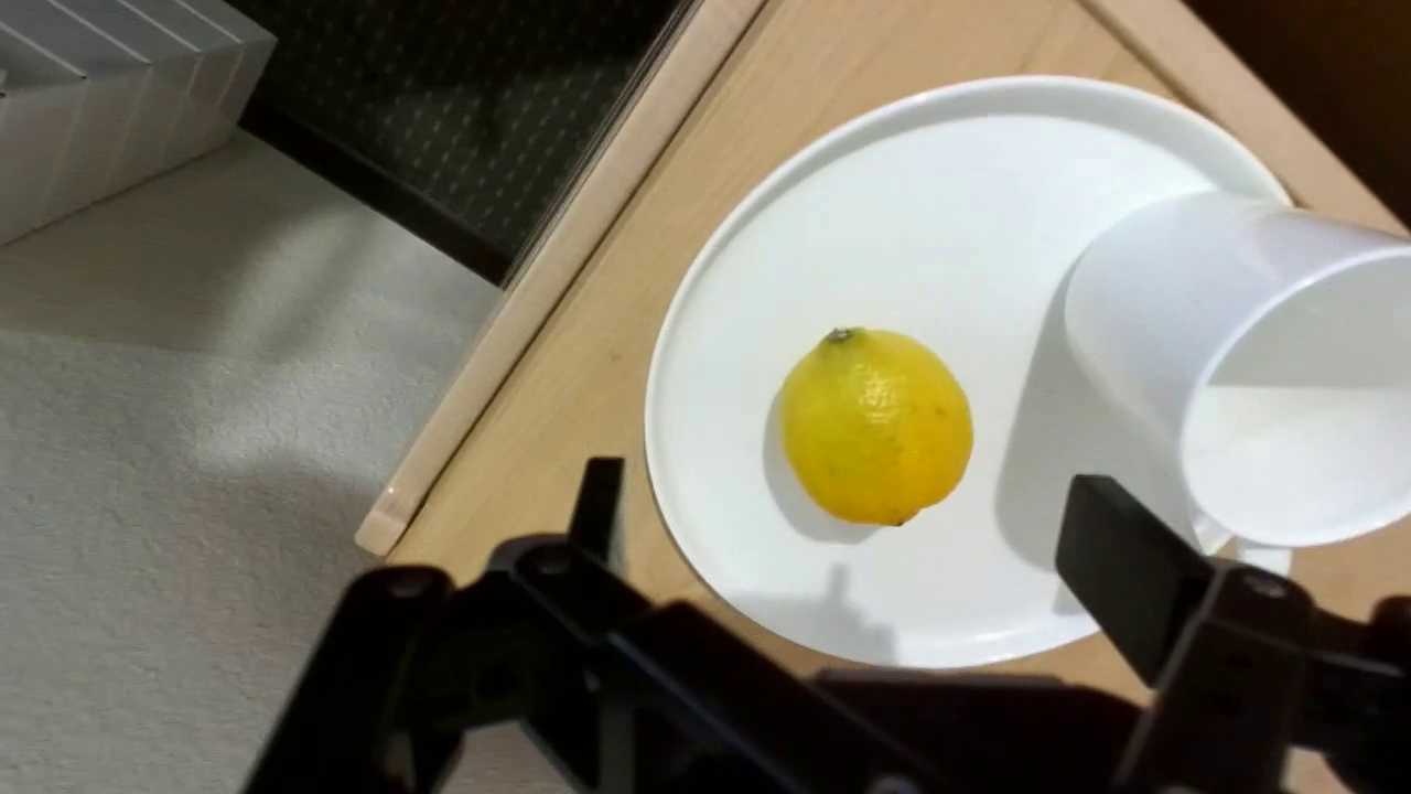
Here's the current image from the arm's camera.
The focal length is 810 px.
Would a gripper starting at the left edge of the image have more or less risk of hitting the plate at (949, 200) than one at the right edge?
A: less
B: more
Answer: A
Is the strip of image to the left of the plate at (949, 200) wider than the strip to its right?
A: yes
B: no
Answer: A
